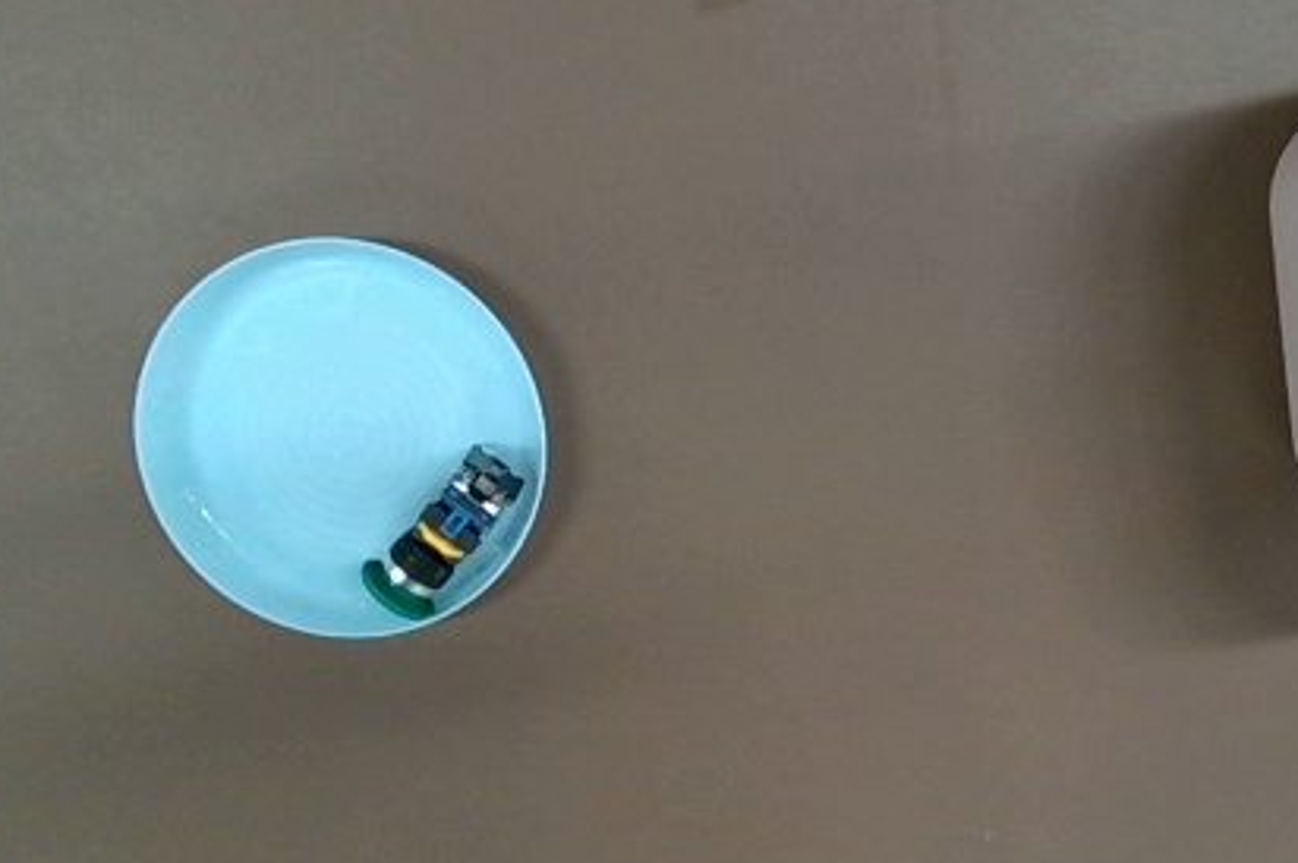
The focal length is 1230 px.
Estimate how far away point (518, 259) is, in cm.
55.5
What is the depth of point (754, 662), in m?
0.60
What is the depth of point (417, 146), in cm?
54.3
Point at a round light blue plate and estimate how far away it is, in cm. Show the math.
Position in the image: (326, 382)
Edges: (137, 439), (543, 439)
Apparent size = 543 - 137 = 406 px
Actual size ≈ 18.7 cm
Distance from the camera = focal length * actual size / apparent size = 1230 * 18.7 / 406 = 56.7 cm
